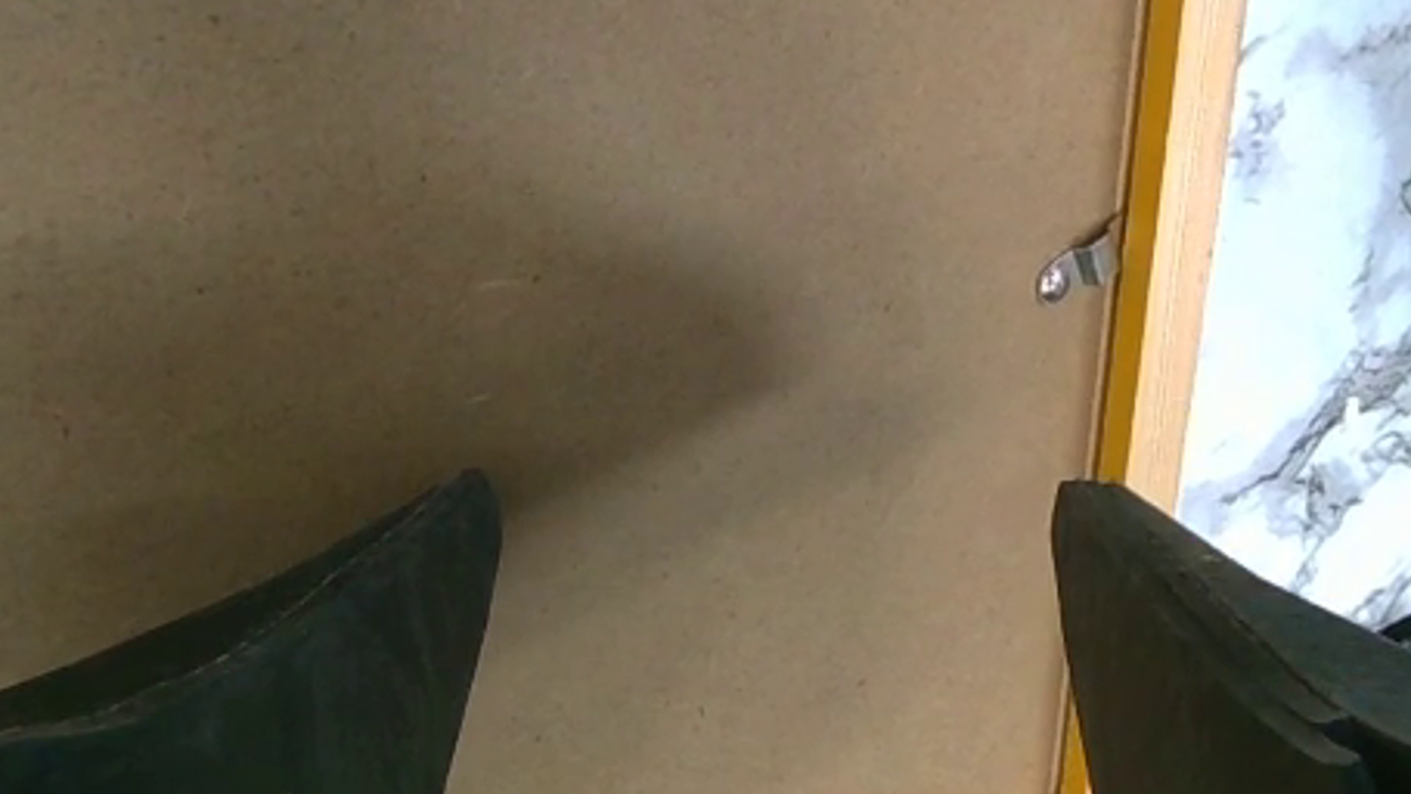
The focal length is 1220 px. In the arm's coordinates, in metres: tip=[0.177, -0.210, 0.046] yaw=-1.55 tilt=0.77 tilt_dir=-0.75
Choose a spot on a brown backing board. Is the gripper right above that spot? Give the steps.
Brown backing board: pixel (547, 41)
Going straight down, the gripper lands at: (688, 445)
Offset right in the picture ≈ -0.016 m
Offset up in the picture ≈ 0.055 m
Picture right, in the arm's axes = (cos(yaw), sin(yaw)) = (cos(-1.55), sin(-1.55)) = (0.021, -1.000)
Picture up, in the arm's axes = (-sin(yaw), cos(yaw)) = (1.000, 0.021)
Move = offset right × picture right + offset up × picture up = -0.016 × (0.021, -1.000) + 0.055 × (1.000, 0.021) = (0.055, 0.017) m
New position = tip + move = (0.177, -0.210) + (0.055, 0.017) = (0.232, -0.193) m
Length of the move = √(0.055² + 0.017²) = 0.058 m
Lined up (within 0.02 m)? 0.058 ≥ 0.02, so no
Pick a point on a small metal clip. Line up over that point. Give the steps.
Small metal clip: pixel (1090, 265)
Going straight down, the gripper lands at: (688, 445)
Offset right in the picture ≈ 0.073 m
Offset up in the picture ≈ 0.014 m
Picture right, in the arm's axes = (cos(yaw), sin(yaw)) = (cos(-1.55), sin(-1.55)) = (0.021, -1.000)
Picture up, in the arm's axes = (-sin(yaw), cos(yaw)) = (1.000, 0.021)
Move = offset right × picture right + offset up × picture up = 0.073 × (0.021, -1.000) + 0.014 × (1.000, 0.021) = (0.016, -0.073) m
New position = tip + move = (0.177, -0.210) + (0.016, -0.073) = (0.193, -0.283) m
Length of the move = √(0.016² + (-0.073)²) = 0.075 m
Lined up to begin with (within 0.02 m)? 0.075 ≥ 0.02, so no
